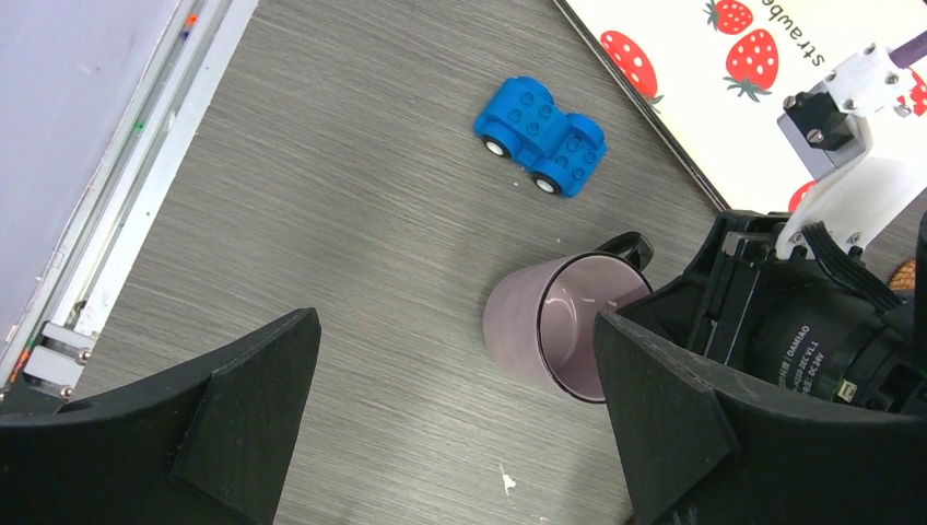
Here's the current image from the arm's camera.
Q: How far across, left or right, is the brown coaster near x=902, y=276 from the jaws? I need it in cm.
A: Right: 37.1 centimeters.
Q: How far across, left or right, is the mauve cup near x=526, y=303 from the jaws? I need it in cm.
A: Right: 4.1 centimeters.
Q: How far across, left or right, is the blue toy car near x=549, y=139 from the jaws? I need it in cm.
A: Right: 6.7 centimeters.
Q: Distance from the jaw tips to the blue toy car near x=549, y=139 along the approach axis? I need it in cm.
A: 21.2 centimeters.
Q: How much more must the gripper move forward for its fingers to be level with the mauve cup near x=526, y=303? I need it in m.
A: 0.081 meters.
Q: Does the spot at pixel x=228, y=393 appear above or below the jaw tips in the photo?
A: Below.
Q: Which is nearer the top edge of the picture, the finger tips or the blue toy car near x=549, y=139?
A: The blue toy car near x=549, y=139.
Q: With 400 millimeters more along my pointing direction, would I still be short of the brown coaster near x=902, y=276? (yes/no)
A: No.
